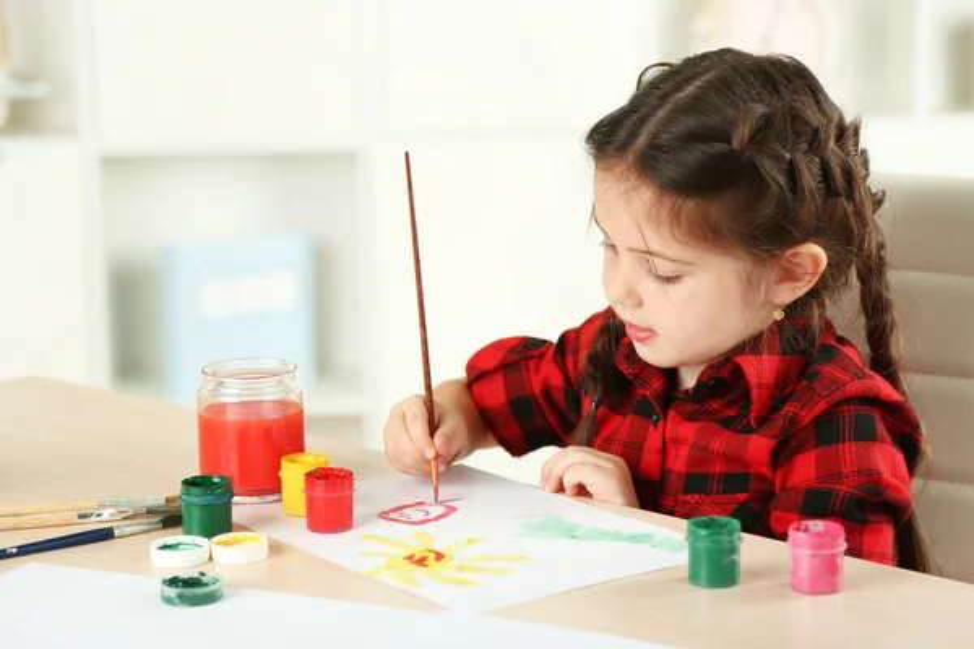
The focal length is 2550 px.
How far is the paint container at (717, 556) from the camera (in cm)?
140.6
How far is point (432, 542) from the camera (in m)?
1.495
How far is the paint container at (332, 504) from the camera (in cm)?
151.8
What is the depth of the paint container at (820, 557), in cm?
139.6
